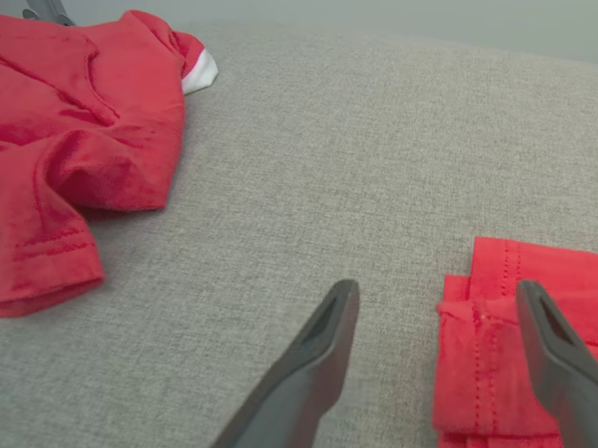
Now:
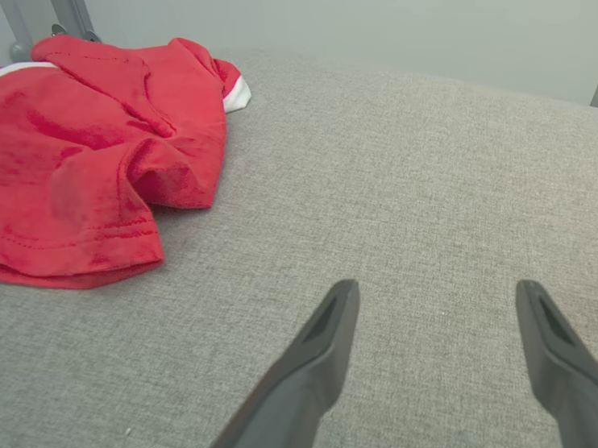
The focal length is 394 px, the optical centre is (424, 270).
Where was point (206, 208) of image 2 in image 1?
[159, 208]
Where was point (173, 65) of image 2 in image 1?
[124, 42]
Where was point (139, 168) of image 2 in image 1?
[63, 167]
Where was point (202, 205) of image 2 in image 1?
[153, 206]
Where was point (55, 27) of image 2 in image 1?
[25, 12]
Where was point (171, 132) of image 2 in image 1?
[114, 120]
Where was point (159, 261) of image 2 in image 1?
[100, 279]
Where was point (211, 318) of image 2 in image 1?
[163, 346]
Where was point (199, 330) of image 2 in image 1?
[148, 362]
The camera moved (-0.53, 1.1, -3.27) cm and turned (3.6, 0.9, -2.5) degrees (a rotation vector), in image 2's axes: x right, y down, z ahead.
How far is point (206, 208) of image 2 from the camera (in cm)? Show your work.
Same point in image 1: (159, 208)
Lens distortion: small
Corrected for the turn = (159, 208) rotated by (-3.6, -0.9, 2.5) degrees = (155, 221)
Disparity in x = 155 - 206 = -51 px
Pixels from centre = 155 - 424 = -269 px
Depth = (focal length × move right - pixels from centre × move ahead) / disparity = (394 × (-0.53) - (-269) × (-3.27)) / (-51) = (-208.82 - 879.63) / (-51) = -1088.45 / (-51) = 21.3 cm
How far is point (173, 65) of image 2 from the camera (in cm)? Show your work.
Same point in image 1: (124, 42)
Lens distortion: too large to triangulate
Depth ≈ 27.6 cm
